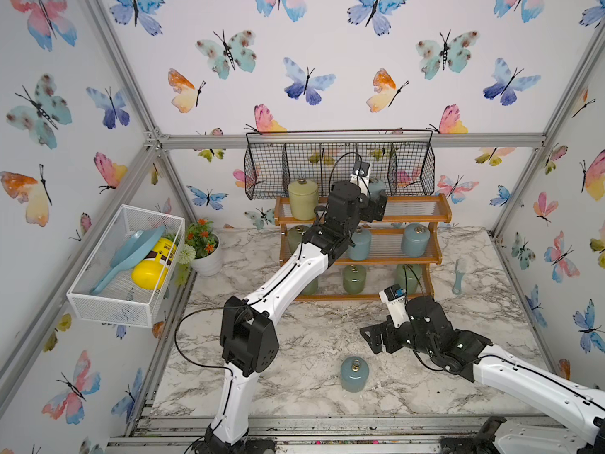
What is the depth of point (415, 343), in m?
0.661
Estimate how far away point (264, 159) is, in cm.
97.8
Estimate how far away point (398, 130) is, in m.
0.954
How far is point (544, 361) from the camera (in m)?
0.910
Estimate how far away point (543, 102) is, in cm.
88.3
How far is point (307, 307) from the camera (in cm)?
102.8
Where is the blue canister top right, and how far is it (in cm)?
(354, 372), 80.5 cm
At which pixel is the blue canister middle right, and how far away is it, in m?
(415, 239), 0.916 m
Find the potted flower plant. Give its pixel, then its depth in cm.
(201, 252), 103.3 cm
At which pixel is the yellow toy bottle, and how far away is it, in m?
(152, 271), 0.710 m
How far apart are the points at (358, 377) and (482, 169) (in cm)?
77.7
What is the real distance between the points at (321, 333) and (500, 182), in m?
0.800
